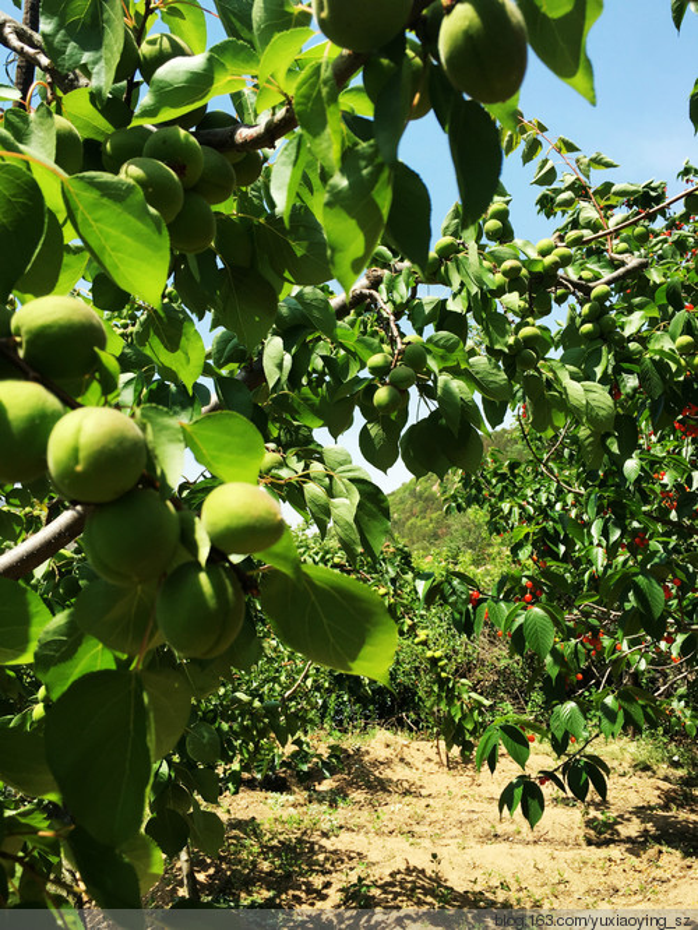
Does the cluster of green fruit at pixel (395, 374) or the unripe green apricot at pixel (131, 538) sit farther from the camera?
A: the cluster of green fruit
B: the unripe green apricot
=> A
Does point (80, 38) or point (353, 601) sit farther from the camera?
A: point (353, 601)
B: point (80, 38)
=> B
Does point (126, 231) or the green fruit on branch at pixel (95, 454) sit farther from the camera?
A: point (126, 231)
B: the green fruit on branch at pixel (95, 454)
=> A
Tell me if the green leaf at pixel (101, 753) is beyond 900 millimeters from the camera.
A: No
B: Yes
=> A
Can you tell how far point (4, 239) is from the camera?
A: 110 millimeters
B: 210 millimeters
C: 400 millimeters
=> C
